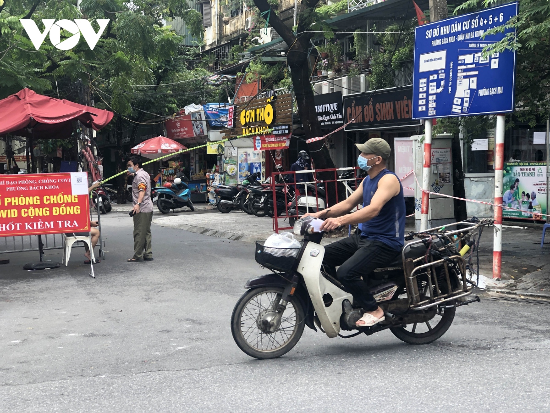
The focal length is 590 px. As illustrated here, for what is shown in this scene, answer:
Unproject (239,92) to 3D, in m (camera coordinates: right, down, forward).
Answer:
(-1.63, -5.18, 26.95)

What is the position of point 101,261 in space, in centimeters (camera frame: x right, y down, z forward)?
(-317, 100, 1086)

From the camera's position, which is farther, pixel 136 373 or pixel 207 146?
pixel 207 146

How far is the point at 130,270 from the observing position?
9.95m

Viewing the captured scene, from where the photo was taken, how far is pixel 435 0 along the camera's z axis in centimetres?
958

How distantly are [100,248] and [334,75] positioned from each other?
1098 cm

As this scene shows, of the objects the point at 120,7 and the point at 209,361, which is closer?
the point at 209,361

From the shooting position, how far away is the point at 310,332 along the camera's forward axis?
5.92 meters

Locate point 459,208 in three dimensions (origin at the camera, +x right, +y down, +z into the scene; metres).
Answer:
(3.57, 0.04, 11.55)

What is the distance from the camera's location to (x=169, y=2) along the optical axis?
1384cm

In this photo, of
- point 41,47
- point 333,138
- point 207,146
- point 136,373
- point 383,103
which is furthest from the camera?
point 207,146

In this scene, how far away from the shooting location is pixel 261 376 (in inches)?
180

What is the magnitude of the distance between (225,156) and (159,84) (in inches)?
317

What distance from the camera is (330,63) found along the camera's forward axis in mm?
19859

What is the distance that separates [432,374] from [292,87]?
15433mm

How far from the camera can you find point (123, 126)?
102 feet

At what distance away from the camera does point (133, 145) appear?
103ft

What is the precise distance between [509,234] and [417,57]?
5.31 metres

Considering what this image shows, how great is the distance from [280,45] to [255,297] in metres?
15.7

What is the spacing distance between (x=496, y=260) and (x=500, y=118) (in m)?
1.98

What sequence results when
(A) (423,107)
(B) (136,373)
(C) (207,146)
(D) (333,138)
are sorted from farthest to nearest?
(C) (207,146) > (D) (333,138) > (A) (423,107) > (B) (136,373)

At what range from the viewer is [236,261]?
10648 millimetres

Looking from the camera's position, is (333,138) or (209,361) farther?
(333,138)
